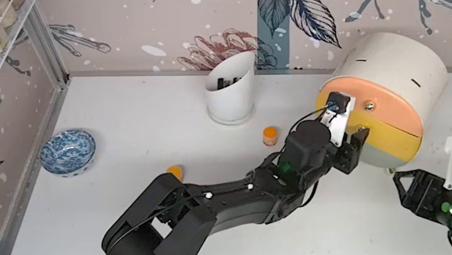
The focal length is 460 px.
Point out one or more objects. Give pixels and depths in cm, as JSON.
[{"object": "white utensil holder cup", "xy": [230, 86], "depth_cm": 99.5}, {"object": "blue patterned bowl", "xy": [68, 153], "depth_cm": 104.6}]
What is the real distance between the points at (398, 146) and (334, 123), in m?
0.193
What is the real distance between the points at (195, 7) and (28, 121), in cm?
50.0
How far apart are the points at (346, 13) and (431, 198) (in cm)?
60.7
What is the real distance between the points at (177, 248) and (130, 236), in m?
0.061
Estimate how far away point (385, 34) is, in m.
0.991
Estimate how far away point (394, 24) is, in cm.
118.8
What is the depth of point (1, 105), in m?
1.005
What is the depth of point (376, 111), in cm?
88.4
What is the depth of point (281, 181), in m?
0.734
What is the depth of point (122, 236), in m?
0.538
